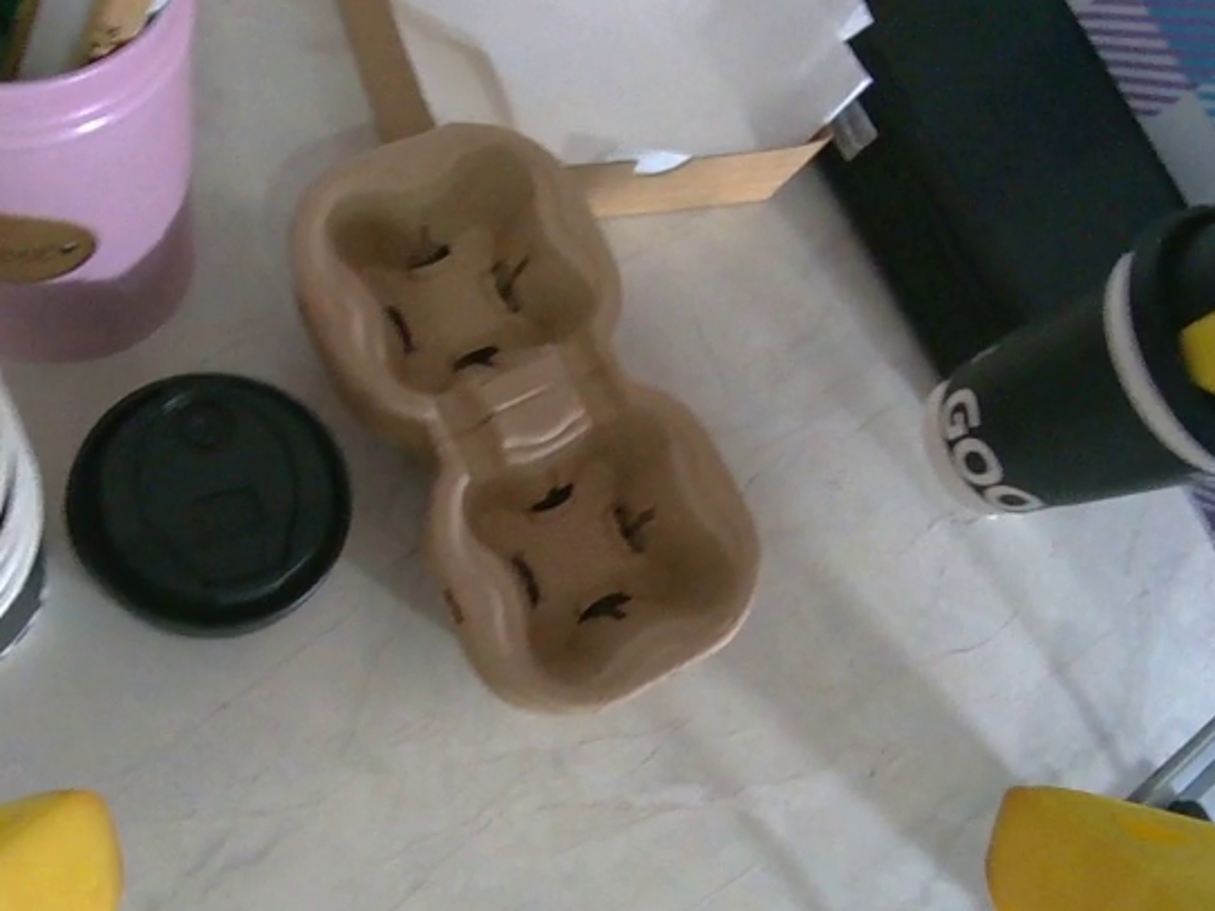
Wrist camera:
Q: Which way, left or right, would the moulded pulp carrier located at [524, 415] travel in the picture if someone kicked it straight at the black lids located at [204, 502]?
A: left
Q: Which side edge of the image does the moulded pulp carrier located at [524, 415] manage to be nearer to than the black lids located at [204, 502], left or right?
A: right
